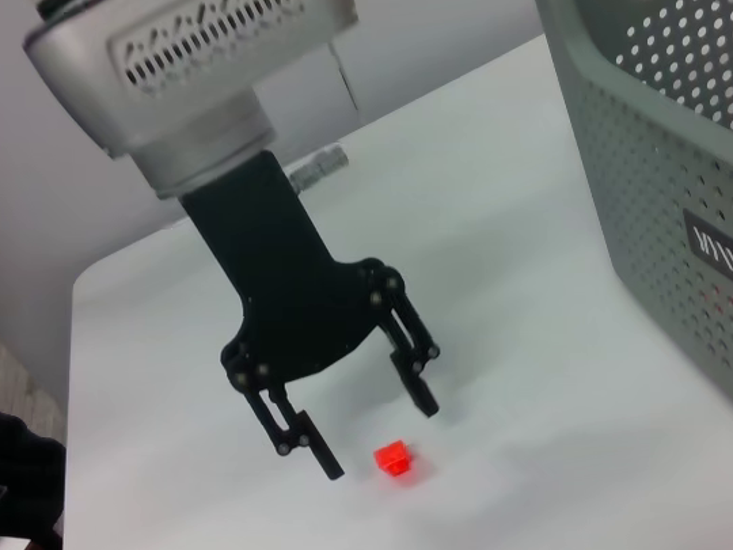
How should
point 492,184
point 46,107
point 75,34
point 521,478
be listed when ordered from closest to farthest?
point 75,34
point 521,478
point 492,184
point 46,107

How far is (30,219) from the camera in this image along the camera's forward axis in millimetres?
743

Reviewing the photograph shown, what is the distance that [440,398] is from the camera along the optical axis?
44.5 cm

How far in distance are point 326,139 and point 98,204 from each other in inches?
8.57

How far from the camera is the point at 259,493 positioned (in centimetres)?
44.5

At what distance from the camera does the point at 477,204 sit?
57.8 centimetres

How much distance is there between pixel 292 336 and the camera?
0.352m

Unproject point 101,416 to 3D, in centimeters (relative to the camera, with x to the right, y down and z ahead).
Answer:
(-17.8, 9.5, 56.2)

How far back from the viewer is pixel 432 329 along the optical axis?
0.493 metres

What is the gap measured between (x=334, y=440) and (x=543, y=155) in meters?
0.268

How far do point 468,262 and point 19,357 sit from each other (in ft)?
1.620

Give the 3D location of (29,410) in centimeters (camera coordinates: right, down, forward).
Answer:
(-85.9, 34.8, 214.2)

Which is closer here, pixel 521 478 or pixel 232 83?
pixel 232 83

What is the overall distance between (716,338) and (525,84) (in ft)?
1.294

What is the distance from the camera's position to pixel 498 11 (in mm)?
775

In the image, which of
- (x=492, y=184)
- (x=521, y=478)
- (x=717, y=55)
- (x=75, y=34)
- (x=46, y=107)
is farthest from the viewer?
(x=46, y=107)

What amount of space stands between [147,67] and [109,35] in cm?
1.4

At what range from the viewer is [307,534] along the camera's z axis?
16.16 inches

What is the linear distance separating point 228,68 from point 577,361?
0.244 m

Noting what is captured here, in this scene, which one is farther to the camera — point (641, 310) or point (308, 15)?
point (641, 310)

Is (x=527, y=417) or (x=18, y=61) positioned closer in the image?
(x=527, y=417)

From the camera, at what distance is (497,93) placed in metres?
0.695

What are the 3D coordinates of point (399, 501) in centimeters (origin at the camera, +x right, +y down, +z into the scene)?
(1.6, 11.2, 40.2)
